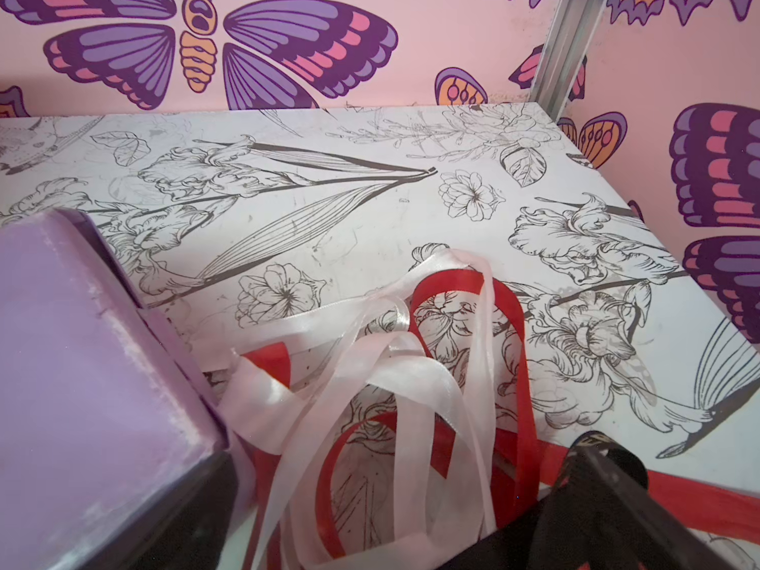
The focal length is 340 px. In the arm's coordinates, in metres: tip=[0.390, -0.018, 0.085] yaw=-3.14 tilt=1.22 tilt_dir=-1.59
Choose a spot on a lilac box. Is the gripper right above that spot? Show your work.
Lilac box: at (67, 419)
Spot straight below the gripper: (395, 516)
Offset right in the picture ≈ -0.092 m
Offset up in the picture ≈ 0.008 m
Picture right, in the arm's axes = (cos(yaw), sin(yaw)) = (cos(-3.14), sin(-3.14)) = (-1.000, -0.002)
Picture up, in the arm's axes = (-sin(yaw), cos(yaw)) = (0.002, -1.000)
Move = offset right × picture right + offset up × picture up = -0.092 × (-1.000, -0.002) + 0.008 × (0.002, -1.000) = (0.092, -0.008) m
Target = tip + move = (0.390, -0.018) + (0.092, -0.008) = (0.482, -0.026) m
Distance to move = √(0.092² + (-0.008)²) = 0.092 m
Lined up (within 0.02 m)? 0.092 ≥ 0.02, so no
